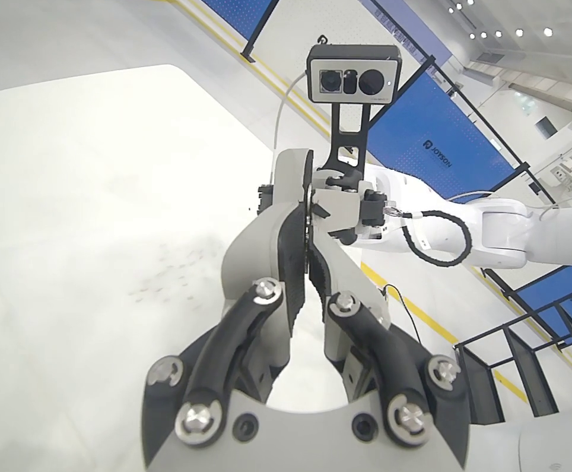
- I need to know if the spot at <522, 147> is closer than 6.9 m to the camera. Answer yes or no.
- yes
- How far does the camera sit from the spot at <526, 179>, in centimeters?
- 269.4 cm
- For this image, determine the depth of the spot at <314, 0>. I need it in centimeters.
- 239.8 cm
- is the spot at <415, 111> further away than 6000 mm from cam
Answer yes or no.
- no
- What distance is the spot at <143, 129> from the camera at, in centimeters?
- 44.8 cm
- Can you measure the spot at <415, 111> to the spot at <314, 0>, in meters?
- 1.364 m
